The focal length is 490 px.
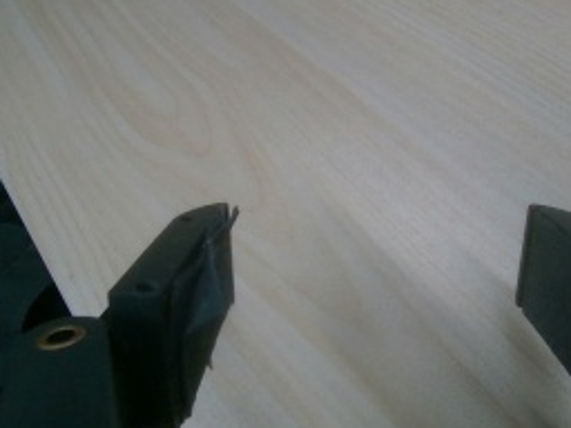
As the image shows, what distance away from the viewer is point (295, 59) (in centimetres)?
17.2

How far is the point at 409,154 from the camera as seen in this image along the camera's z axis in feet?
0.47

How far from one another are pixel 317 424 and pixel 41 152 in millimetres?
142

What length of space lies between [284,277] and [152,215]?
0.169 feet

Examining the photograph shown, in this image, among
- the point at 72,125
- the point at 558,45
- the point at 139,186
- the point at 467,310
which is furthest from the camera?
the point at 72,125

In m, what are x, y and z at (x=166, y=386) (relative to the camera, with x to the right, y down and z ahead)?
(-0.017, 0.025, 0.072)

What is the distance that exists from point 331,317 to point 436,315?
0.091 feet

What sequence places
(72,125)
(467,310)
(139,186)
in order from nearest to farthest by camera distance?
(467,310) → (139,186) → (72,125)

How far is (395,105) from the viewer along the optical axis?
151 millimetres

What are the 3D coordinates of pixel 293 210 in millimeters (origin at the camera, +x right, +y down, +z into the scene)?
(3, -1, 147)

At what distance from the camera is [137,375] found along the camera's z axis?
7.2cm

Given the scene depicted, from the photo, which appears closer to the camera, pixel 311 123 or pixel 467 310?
pixel 467 310

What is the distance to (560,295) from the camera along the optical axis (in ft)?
0.26

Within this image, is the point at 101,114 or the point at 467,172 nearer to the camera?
the point at 467,172

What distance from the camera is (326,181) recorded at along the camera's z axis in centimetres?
14.8

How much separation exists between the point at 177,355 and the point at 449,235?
0.08 metres

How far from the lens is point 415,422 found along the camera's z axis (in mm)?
114

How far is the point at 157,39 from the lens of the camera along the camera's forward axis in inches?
7.79

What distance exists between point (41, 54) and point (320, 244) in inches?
6.17

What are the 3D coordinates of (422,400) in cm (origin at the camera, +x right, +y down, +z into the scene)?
(3.3, 4.5, 11.5)

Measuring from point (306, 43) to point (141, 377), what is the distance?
0.443 ft

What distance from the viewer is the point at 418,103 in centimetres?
14.9

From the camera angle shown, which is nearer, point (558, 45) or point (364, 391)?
point (364, 391)
